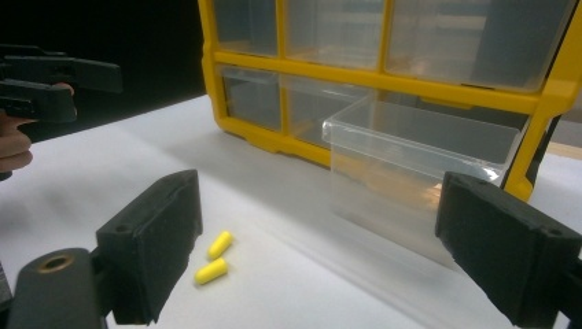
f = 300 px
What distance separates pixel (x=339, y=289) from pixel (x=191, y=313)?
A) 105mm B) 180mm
A
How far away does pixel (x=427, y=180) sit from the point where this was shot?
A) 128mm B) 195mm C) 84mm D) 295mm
B
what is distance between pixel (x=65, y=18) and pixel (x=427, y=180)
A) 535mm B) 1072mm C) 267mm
A
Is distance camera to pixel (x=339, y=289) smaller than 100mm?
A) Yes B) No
B
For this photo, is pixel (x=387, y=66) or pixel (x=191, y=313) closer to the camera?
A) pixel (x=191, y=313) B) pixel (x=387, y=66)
A
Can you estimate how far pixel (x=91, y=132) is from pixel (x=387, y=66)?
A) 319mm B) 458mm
B
